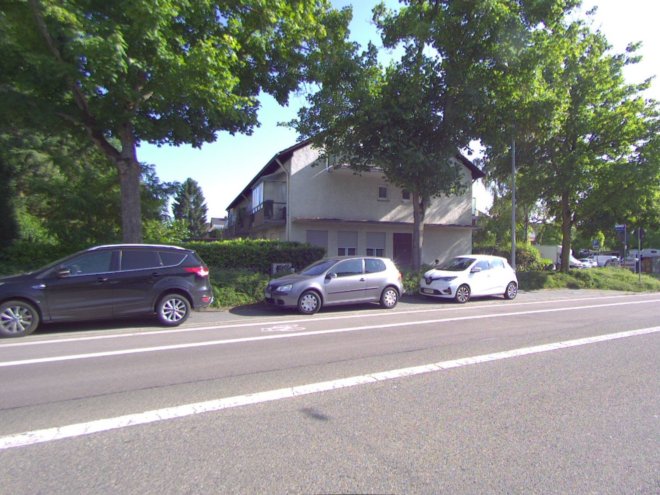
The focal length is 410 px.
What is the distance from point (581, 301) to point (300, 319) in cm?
917

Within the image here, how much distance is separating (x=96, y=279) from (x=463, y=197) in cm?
2243

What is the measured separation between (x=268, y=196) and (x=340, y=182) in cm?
416

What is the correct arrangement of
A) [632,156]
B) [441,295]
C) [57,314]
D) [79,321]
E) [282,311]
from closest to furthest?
1. [57,314]
2. [79,321]
3. [282,311]
4. [441,295]
5. [632,156]

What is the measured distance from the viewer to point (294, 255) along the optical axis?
17.5m

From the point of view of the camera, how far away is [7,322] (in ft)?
25.5

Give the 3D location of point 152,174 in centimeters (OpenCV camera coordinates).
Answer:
(-685, -271, 1618)

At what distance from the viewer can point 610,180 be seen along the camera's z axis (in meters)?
20.9

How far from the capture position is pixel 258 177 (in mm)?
24114

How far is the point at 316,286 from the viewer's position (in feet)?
35.0

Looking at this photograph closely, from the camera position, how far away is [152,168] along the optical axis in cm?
1598

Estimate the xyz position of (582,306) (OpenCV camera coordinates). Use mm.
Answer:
(7169, 1613, 11085)

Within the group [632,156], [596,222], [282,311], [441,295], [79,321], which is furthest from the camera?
[596,222]

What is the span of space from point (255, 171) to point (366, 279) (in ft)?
60.0

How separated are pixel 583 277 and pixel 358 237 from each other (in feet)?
39.3

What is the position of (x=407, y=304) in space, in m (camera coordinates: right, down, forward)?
(2.33, 1.64, 12.00)

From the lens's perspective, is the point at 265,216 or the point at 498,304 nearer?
the point at 498,304

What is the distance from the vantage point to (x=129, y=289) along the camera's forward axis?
8657mm

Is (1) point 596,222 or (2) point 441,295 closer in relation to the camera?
(2) point 441,295

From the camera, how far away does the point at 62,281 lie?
8.18m

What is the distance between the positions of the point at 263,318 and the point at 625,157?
1927cm

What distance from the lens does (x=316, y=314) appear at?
10.3 meters

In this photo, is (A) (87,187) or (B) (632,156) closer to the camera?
(A) (87,187)
